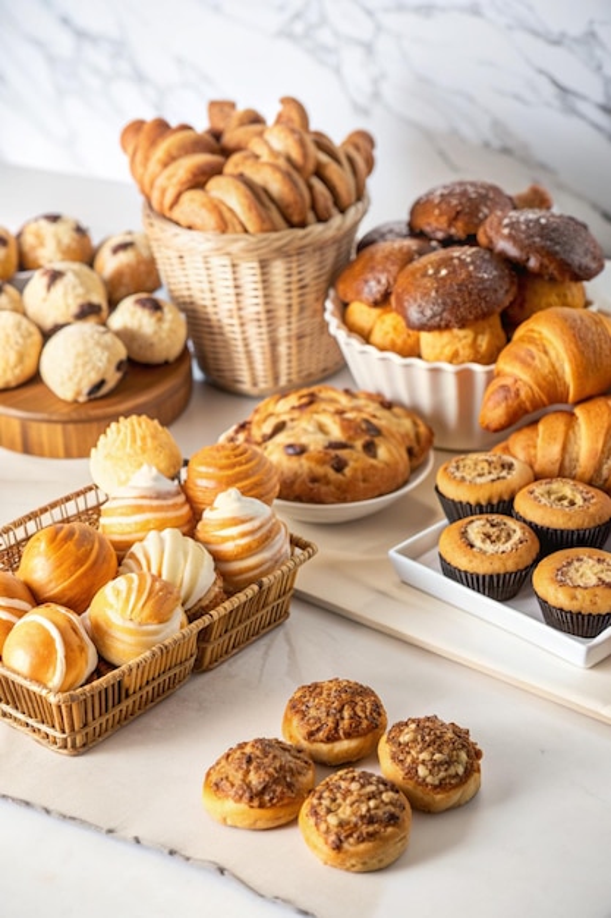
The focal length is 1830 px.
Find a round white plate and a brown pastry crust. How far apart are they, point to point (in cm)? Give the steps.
Round white plate: at (353, 506), depth ≈ 129.7 cm
Brown pastry crust: at (336, 443), depth ≈ 131.5 cm
Gap across the image ≈ 4.6 cm
Depth gap = 131.5 - 129.7 = 1.8 cm
Straight-line distance = √(gap across the image² + depth gap²) = √(4.6² + 1.8²) = 4.9 cm
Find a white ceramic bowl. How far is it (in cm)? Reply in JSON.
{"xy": [419, 386], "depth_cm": 138.8}
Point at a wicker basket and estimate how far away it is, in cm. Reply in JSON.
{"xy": [257, 299], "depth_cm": 145.1}
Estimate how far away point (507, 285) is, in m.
1.355
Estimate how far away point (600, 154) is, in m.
1.655
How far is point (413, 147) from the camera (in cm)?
178.1
